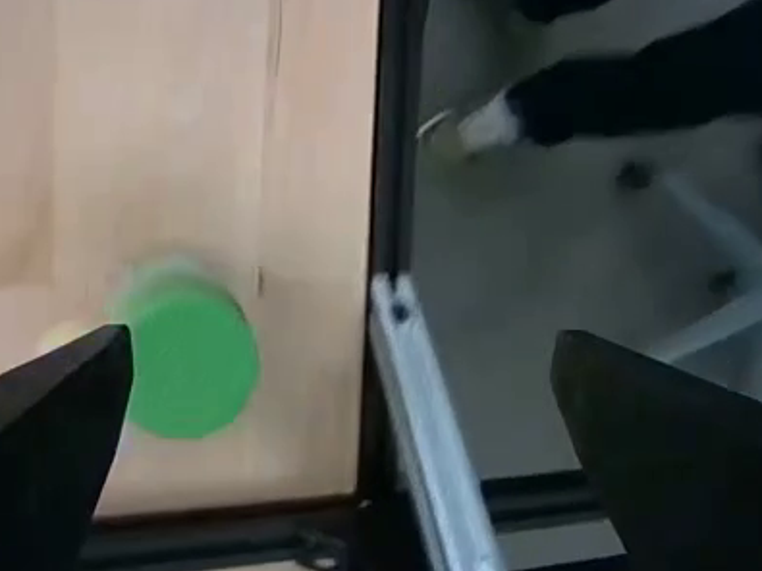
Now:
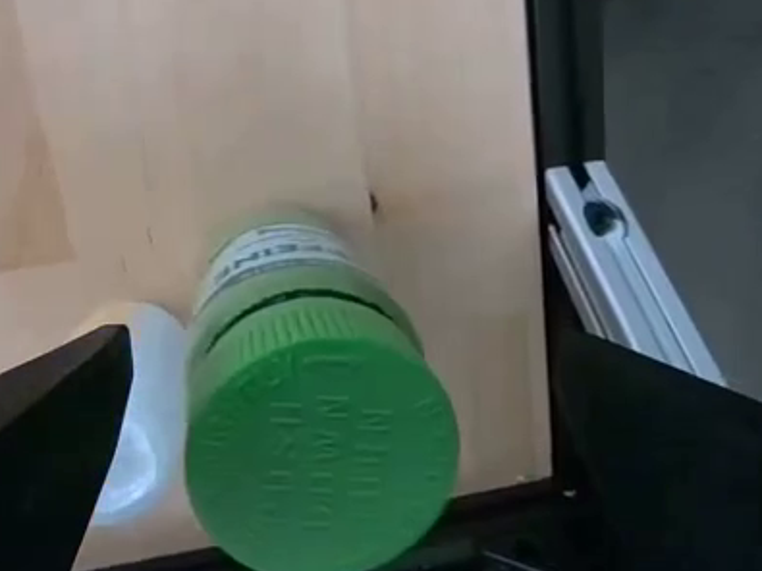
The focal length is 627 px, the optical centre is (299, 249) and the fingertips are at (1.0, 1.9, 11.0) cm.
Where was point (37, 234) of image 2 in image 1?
[31, 263]
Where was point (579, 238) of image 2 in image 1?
[385, 322]
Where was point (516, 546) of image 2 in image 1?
[322, 533]
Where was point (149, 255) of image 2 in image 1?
[106, 292]
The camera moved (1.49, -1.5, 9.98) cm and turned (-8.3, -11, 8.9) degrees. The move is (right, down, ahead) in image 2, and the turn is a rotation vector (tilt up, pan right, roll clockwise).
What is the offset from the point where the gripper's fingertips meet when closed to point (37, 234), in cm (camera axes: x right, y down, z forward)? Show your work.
In image 1: (31, 263)
Lens distortion: small
With the camera's turn undone = (31, 263) rotated by (8.3, 11, -8.9) degrees = (161, 204)
Parallax in x = 161 - 37 = 124 px
Pixels from centre = 161 - 299 = -138 px
Depth = (focal length × move right - pixels from centre × move ahead) / parallax = (627 × 1.49 - (-138) × 9.98) / 124 = (934.23 - (-1377.24)) / 124 = 2311.47 / 124 = 18.6 cm
Right of the camera = (x - centre x) × depth / focal length = (37 - 299) × 18.6 / 627 = -7.8 cm
Down from the camera = (y - centre y) × depth / focal length = (234 - 249) × 18.6 / 627 = -0.4 cm
From the fingertips = (right, down, depth) - fingertips = (-7.8, -0.4, 18.6) - (1.0, 1.9, 11.0) = (-8.8, -2.3, 7.6) cm
Would closing now pinch that exact spot? no
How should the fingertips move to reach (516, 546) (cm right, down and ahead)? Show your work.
In image 1: (322, 533)
Lens distortion: small
With the camera's turn undone = (322, 533) rotated by (8.3, 11, -8.9) degrees = (477, 421)
Parallax in y = 421 - 546 = -125 px
Pixels from centre = 421 - 249 = 172 px
Depth = (focal length × move down - pixels from centre × move ahead) / parallax = (627 × (-1.5) - 172 × 9.98) / (-125) = (-940.5 - 1716.56) / (-125) = -2657.06 / (-125) = 21.3 cm
Right of the camera = (x - centre x) × depth / focal length = (516 - 299) × 21.3 / 627 = 7.4 cm
Down from the camera = (y - centre y) × depth / focal length = (546 - 249) × 21.3 / 627 = 10.1 cm
From the fingertips = (right, down, depth) - fingertips = (7.4, 10.1, 21.3) - (1.0, 1.9, 11.0) = (6.4, 8.2, 10.3) cm
Would closing now pinch that exact spot? no
